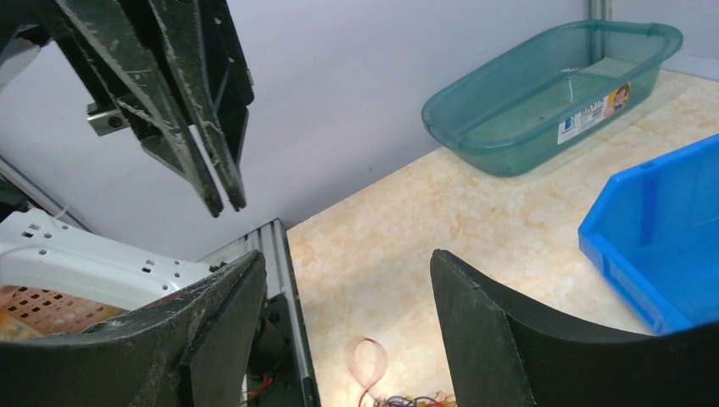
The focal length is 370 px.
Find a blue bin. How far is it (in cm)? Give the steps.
Location: (650, 225)
Opposite edges: (648, 161), (648, 324)
Apparent size = 324 − 161 = 163 px
Actual size ≈ 15.0 cm
Depth = focal length × actual size ÷ apparent size = 370 × 15.0 ÷ 163 = 34.0 cm
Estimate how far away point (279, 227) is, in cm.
71.7
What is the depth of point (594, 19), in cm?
69.4
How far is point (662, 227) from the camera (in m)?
0.38
